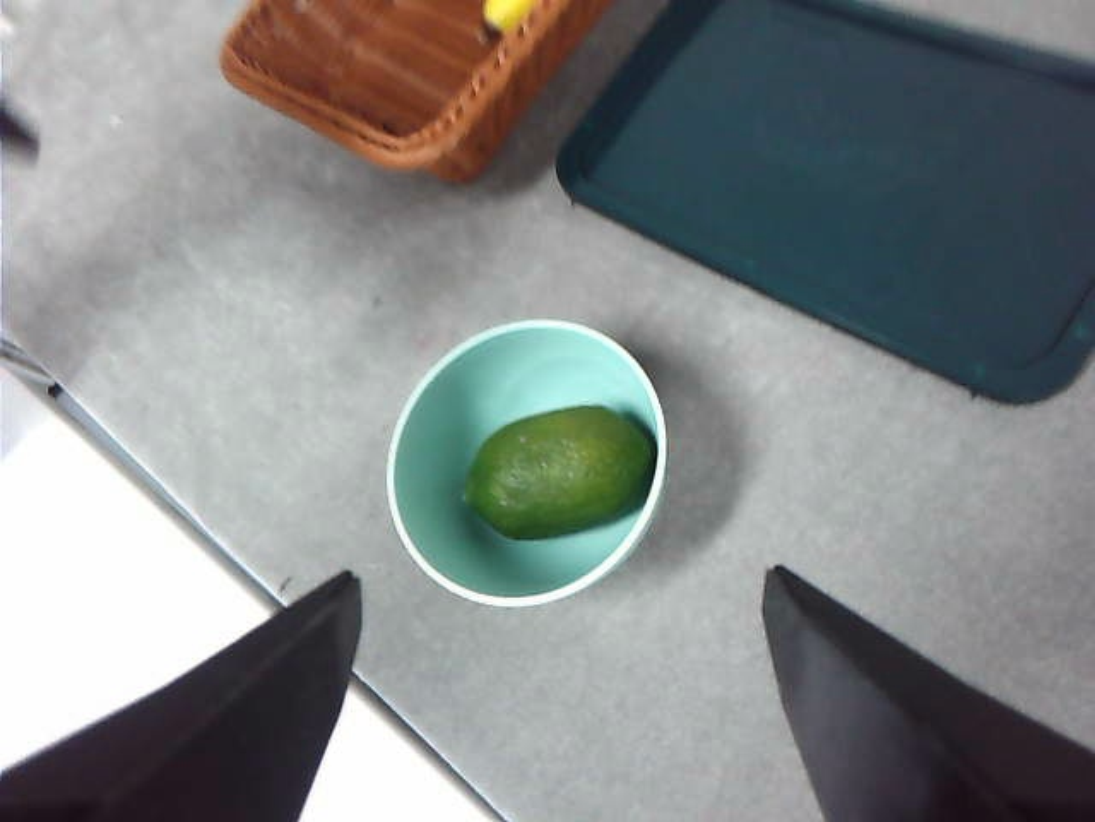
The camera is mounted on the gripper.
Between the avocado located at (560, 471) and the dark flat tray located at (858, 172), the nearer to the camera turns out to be the avocado.
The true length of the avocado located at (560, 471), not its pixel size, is 3.3 in.
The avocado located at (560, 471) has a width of 2.1 in.
